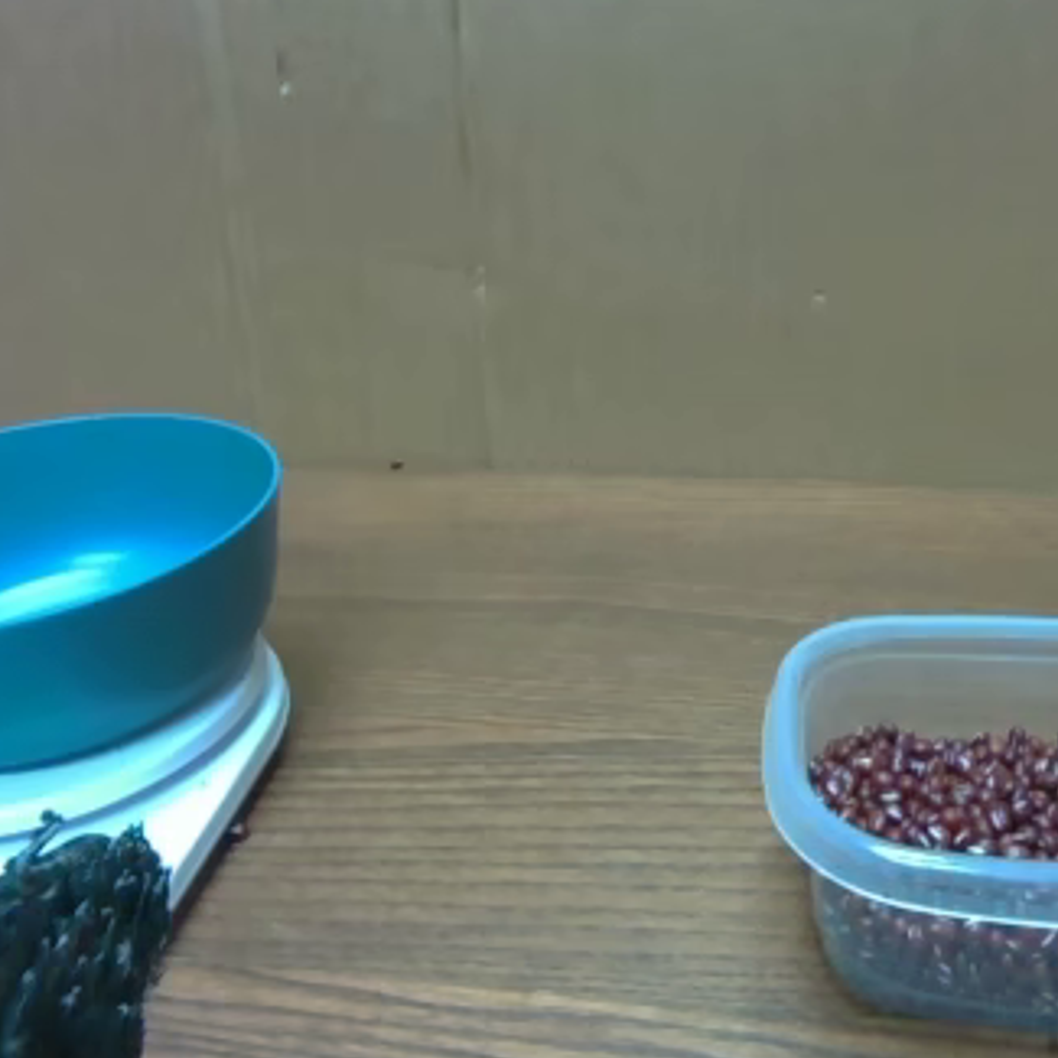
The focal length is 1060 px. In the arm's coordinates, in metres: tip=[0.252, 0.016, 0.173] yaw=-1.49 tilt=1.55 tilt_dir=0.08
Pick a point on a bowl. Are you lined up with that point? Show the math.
Bowl: pixel (11, 655)
Going straight down, the gripper lands: below the image
Error right in the image ≈ -0.191 m
Error up in the image ≈ 0.176 m
Image right, in the arm's axes = (cos(yaw), sin(yaw)) = (cos(-1.49), sin(-1.49)) = (0.081, -0.997)
Image up, in the arm's axes = (-sin(yaw), cos(yaw)) = (0.997, 0.081)
Move = error right * image right + error up * image up = -0.191 * (0.081, -0.997) + 0.176 * (0.997, 0.081) = (0.160, 0.205) m
Target = tip + move = (0.252, 0.016) + (0.160, 0.205) = (0.412, 0.221) m
Distance to move = sqrt(0.160^2 + 0.205^2) = 0.260 m
Lined up (within 0.02 m)? 0.260 >= 0.02, so no
